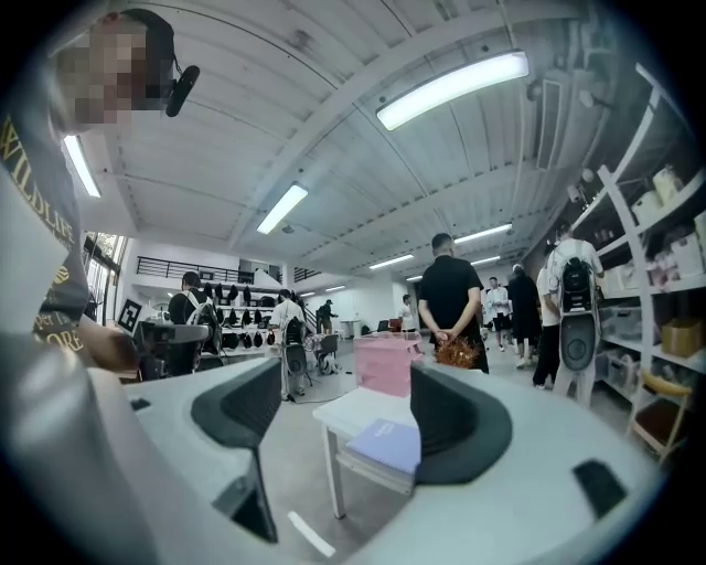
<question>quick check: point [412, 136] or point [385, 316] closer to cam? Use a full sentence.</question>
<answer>Comparing how far point [412, 136] and point [385, 316] are from the camera, the nearer is point [412, 136].</answer>
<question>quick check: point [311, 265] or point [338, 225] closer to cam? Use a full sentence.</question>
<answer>Comparing how far point [311, 265] and point [338, 225] are from the camera, the nearer is point [338, 225].</answer>
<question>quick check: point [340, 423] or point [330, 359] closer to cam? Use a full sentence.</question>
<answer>Comparing how far point [340, 423] and point [330, 359] are from the camera, the nearer is point [340, 423].</answer>
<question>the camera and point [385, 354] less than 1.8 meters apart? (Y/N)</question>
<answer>Y.</answer>
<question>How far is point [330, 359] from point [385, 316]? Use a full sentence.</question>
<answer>The distance of point [330, 359] from point [385, 316] is about 2.78 meters.</answer>
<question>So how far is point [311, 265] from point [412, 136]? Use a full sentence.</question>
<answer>A straight line from point [311, 265] to point [412, 136] would be 3.89 meters long.</answer>
